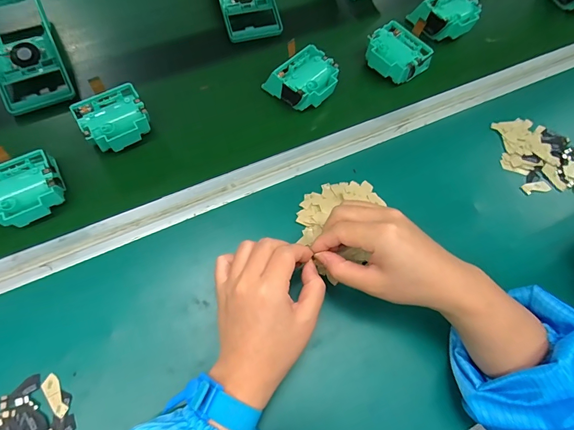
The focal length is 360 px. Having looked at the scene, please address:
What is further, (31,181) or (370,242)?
(31,181)

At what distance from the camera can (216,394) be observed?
27.5 cm

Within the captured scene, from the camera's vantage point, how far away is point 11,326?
33.1cm

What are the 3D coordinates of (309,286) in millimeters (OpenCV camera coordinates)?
(19, 63, 318)

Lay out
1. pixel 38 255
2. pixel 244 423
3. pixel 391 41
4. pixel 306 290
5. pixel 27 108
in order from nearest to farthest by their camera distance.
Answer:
pixel 244 423 → pixel 306 290 → pixel 38 255 → pixel 27 108 → pixel 391 41

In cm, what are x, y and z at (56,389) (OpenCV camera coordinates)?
(-20.7, 15.6, 31.1)

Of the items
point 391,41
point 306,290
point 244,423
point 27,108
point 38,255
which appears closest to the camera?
point 244,423

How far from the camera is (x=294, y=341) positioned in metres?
0.296

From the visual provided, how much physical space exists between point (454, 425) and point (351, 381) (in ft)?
0.318

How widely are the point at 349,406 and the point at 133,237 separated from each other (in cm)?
27.5

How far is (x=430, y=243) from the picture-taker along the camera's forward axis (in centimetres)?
31.0

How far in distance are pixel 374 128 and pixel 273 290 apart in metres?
0.282

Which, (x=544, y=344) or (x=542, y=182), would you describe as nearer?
(x=544, y=344)

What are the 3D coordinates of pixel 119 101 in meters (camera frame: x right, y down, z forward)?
(-0.195, -0.132, 0.409)

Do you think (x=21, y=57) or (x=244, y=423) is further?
(x=21, y=57)

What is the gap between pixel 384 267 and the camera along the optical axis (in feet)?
0.992

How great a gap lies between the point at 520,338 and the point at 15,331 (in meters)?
0.457

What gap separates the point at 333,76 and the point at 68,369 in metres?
0.432

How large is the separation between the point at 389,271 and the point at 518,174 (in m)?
0.280

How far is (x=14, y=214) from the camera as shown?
1.148 ft

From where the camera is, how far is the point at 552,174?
1.539ft

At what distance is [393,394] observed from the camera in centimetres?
34.9

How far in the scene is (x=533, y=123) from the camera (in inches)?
19.52
